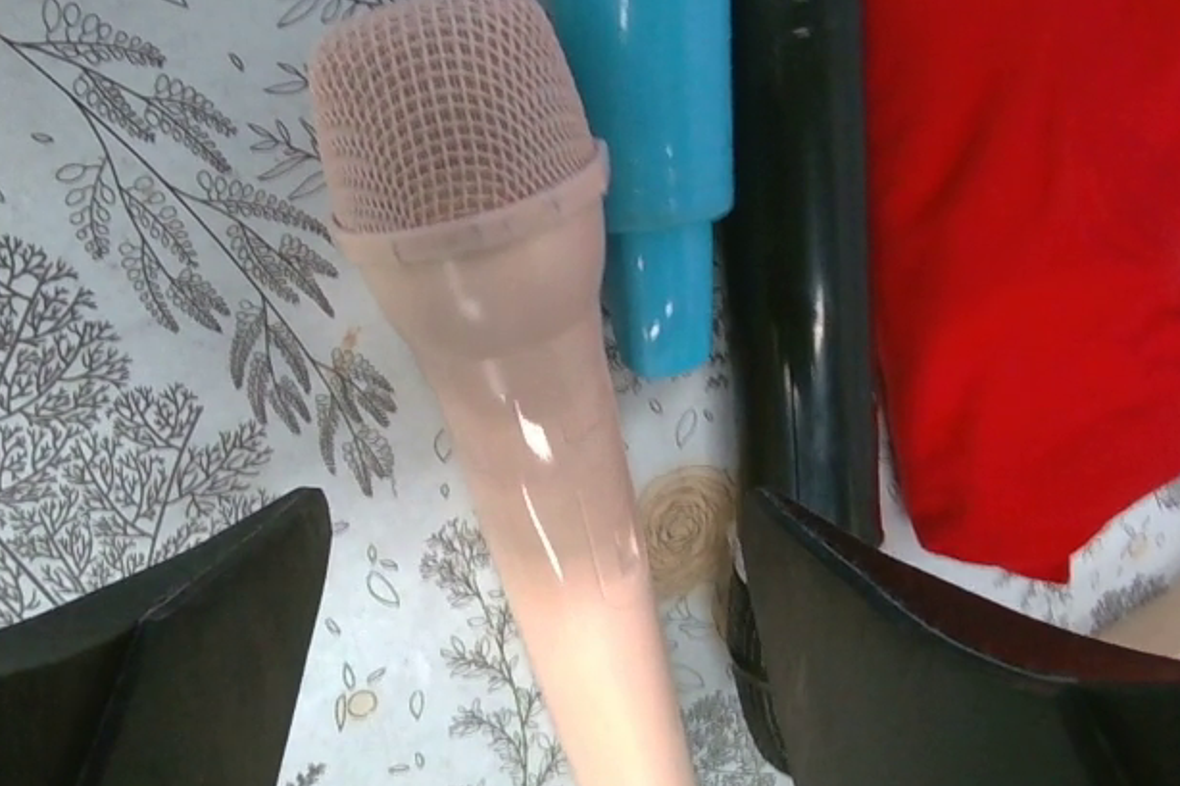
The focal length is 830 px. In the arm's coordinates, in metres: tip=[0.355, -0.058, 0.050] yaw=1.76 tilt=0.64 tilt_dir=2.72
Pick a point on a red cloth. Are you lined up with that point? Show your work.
Red cloth: at (1113, 204)
Where the gripper would land, going straight down: (522, 473)
Gap right in the image: about 0.156 m
Gap up in the image: about 0.041 m
Image right, in the arm's axes = (cos(yaw), sin(yaw)) = (cos(1.76), sin(1.76)) = (-0.188, 0.982)
Image up, in the arm's axes = (-sin(yaw), cos(yaw)) = (-0.982, -0.188)
Move = gap right * image right + gap up * image up = 0.156 * (-0.188, 0.982) + 0.041 * (-0.982, -0.188) = (-0.070, 0.145) m
Goal = tip + move = (0.355, -0.058) + (-0.070, 0.145) = (0.285, 0.087) m
Length of the move = sqrt((-0.070)^2 + 0.145^2) = 0.161 m
Lined up (within 0.02 m)? 0.161 >= 0.02, so no
